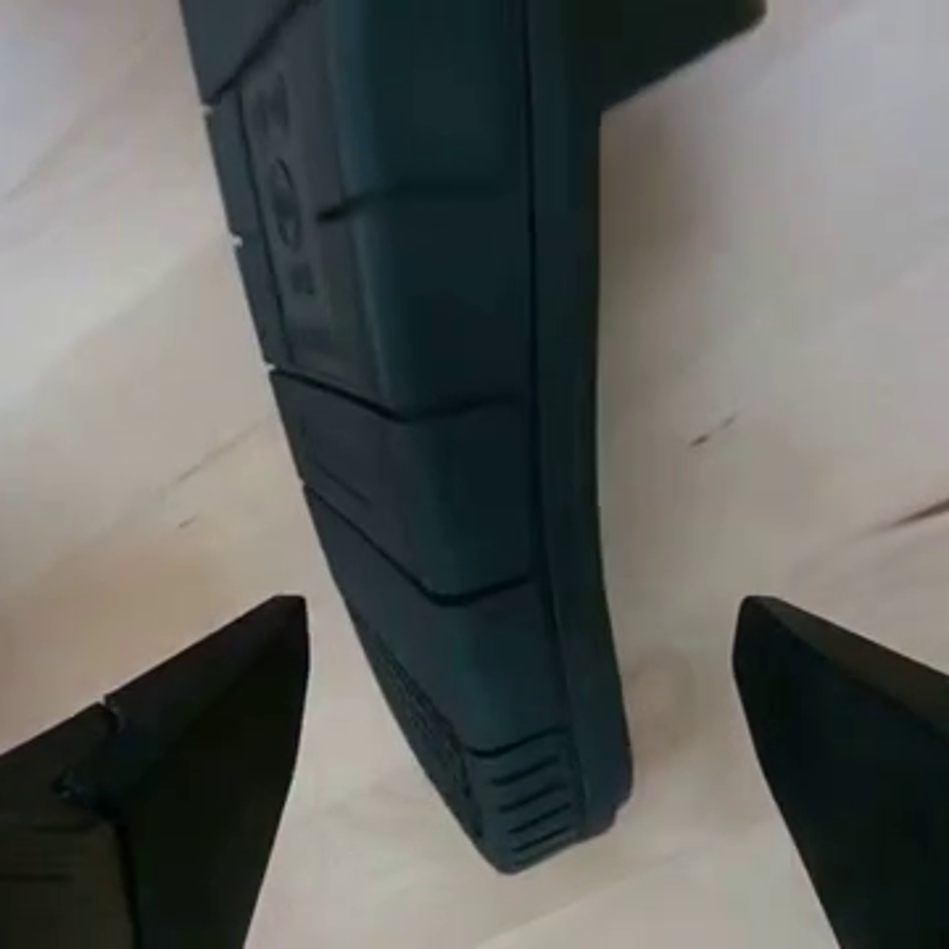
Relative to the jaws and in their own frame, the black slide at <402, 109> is one centimetre left, six centimetres up and one centimetre forward.
